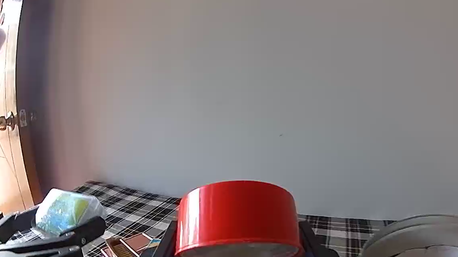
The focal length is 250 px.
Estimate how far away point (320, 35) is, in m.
0.316
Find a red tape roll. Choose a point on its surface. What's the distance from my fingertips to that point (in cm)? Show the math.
Where the fingertips would meet: at (239, 230), depth ≈ 12.9 cm
Red tape roll: at (237, 228), depth ≈ 8.2 cm
Ahead = object depth - fingertip depth = 8.2 - 12.9 = -4.7 cm
Right of the fingertips ≈ -0.1 cm
Down from the fingertips ≈ -1.4 cm
Total distance = sqrt(ahead^2 + right^2 + down^2) = sqrt((-4.7)^2 + (-0.1)^2 + (-1.4)^2) = 4.9 cm
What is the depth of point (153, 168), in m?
0.500
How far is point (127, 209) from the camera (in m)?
0.426
